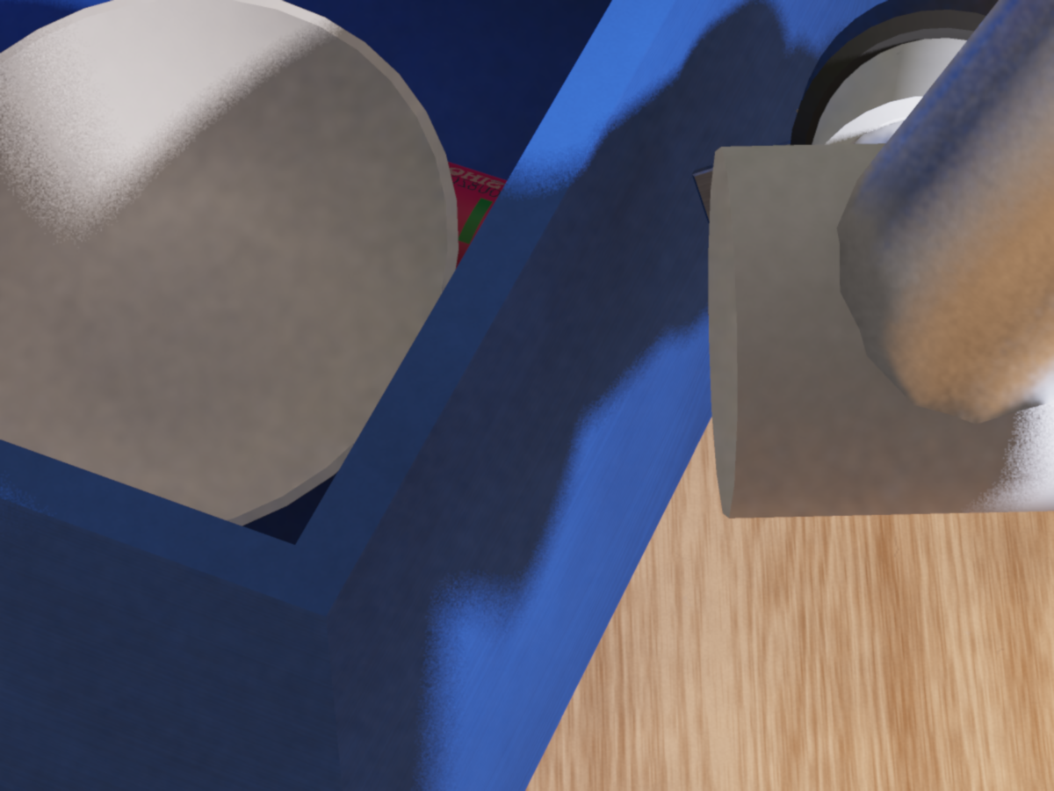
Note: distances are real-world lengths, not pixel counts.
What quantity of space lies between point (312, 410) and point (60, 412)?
0.242 ft

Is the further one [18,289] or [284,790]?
[18,289]

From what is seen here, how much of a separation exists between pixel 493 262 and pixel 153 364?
0.23 meters

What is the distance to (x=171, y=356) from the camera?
0.90m

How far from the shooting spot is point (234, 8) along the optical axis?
2.944 ft

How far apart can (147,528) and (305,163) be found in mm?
276

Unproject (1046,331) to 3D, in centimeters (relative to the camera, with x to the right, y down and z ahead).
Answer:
(8.1, -1.0, 49.5)

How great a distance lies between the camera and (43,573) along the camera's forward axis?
26.40 inches

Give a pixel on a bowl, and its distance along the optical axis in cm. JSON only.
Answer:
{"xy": [211, 245], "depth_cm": 90.8}

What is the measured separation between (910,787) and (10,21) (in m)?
0.40

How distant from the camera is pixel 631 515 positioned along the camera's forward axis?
88.1 cm

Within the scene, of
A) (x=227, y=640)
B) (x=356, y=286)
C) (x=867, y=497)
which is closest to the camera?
(x=867, y=497)

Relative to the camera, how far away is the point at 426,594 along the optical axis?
2.305 feet

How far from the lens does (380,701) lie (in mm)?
695

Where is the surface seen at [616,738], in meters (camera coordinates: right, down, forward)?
(0.025, 0.095, 0.875)

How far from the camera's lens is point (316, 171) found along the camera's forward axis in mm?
906

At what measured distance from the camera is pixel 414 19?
1.04 metres
